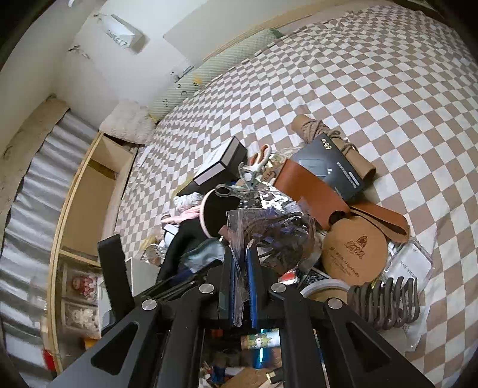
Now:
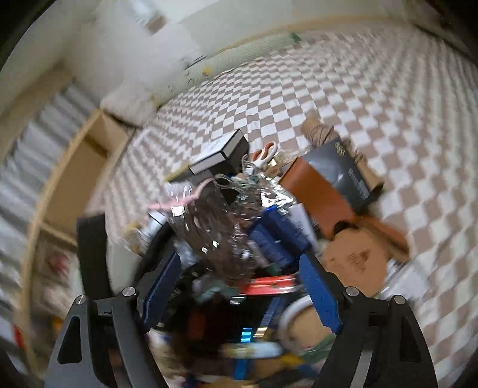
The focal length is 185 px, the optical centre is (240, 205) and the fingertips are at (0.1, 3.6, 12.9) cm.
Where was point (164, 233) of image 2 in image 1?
[179, 244]
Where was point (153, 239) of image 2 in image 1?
[168, 249]
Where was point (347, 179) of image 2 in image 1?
[337, 172]
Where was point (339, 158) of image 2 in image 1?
[327, 152]
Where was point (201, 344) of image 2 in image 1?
[222, 339]
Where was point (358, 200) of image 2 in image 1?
[349, 189]
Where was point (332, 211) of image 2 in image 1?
[325, 204]
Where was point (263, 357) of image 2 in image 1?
[277, 345]
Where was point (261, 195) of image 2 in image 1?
[260, 198]
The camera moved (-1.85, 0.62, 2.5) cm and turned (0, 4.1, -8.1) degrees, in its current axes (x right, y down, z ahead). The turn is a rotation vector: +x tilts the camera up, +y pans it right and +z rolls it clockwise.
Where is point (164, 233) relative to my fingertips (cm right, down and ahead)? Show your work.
Same point in image 1: (179, 244)
Lens distortion: small
Without the rotation = (179, 244) rotated by (0, -4.1, 8.1) degrees = (159, 235)
Shift in x = 159 − 164 = -5 px, too small to triangulate
Depth ≈ 28.0 cm
Right of the camera ≈ -12.3 cm
Down from the camera ≈ 4.6 cm
Offset = (right, down, depth) − fingertips = (-12.3, 4.6, 28.0) − (0.1, 3.6, 12.9) = (-12.4, 1.0, 15.1) cm
Is that point where the fingertips would close? no
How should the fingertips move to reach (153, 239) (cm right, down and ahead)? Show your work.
Same point in image 1: (168, 249)
Lens distortion: small
Without the rotation = (168, 249) rotated by (0, -4.1, 8.1) degrees = (147, 239)
Shift in x = 147 − 153 = -6 px, too small to triangulate
Depth ≈ 28.0 cm
Right of the camera ≈ -14.5 cm
Down from the camera ≈ 5.7 cm
Offset = (right, down, depth) − fingertips = (-14.5, 5.7, 28.0) − (0.1, 3.6, 12.9) = (-14.6, 2.1, 15.1) cm
Is that point where the fingertips would close? no
